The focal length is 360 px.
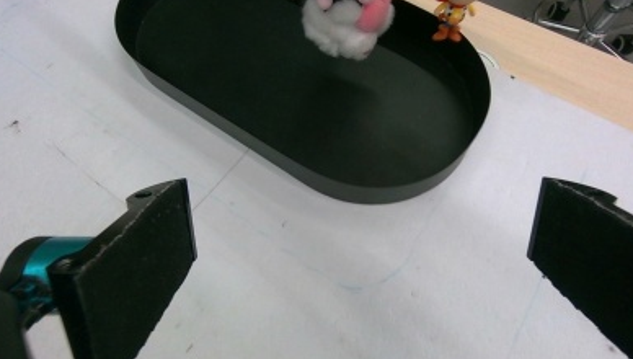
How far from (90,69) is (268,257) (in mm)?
218

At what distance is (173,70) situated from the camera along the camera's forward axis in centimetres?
28.5

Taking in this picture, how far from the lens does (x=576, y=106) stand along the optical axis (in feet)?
0.831

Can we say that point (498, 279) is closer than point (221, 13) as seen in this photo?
Yes

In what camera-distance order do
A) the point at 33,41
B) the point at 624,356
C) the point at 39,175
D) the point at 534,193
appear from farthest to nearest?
the point at 33,41, the point at 39,175, the point at 534,193, the point at 624,356

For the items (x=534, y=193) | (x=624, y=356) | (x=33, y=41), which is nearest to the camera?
(x=624, y=356)

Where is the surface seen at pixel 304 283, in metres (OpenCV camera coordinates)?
(-0.007, 0.062, 0.213)

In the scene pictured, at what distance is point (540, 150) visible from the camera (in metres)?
0.240

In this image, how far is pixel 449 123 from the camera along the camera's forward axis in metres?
0.251

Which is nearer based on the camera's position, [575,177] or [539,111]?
[575,177]

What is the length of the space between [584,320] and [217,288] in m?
0.211

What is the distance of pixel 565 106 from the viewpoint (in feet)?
0.833

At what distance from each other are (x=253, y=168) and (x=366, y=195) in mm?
81

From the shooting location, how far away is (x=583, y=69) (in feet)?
0.956

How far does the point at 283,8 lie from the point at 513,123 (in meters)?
0.209

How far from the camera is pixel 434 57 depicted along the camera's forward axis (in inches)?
10.70

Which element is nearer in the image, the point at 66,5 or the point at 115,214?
the point at 115,214

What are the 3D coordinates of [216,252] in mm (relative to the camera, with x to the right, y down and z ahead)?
(-63, 46, 224)

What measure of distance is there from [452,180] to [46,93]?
316 millimetres

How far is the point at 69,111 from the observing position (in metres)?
0.273

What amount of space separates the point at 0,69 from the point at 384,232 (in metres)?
0.337

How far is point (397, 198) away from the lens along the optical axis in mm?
222

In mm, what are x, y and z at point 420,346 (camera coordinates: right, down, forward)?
(57, 92, 195)
